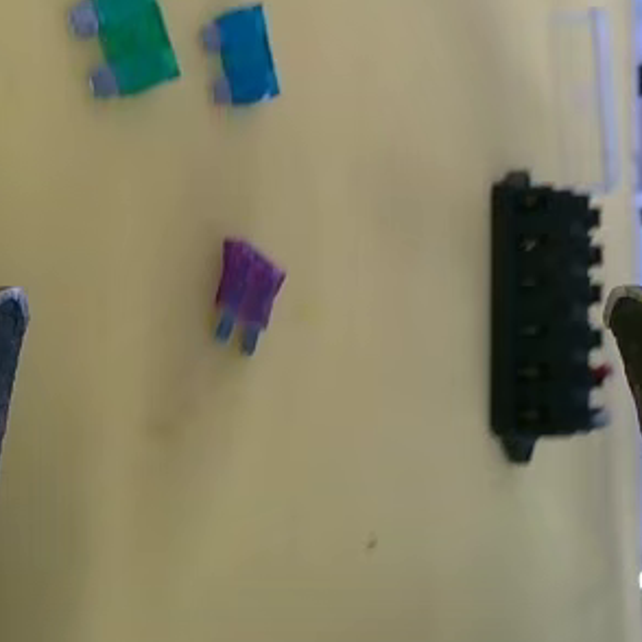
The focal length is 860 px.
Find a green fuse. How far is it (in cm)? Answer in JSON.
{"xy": [119, 12], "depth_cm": 13.8}
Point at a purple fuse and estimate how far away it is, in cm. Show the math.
Position in the image: (250, 282)
Endpoints: (224, 339), (258, 251)
Size in pixels = sqrt((258 - 224)^2 + (339 - 251)^2) = 94 px
True size: about 1.8 cm
Depth = focal length * true size / size in pixels = 860 * 1.8 / 94 = 16.5 cm
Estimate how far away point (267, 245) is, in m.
0.182
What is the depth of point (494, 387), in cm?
32.3
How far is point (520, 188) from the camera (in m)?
0.337
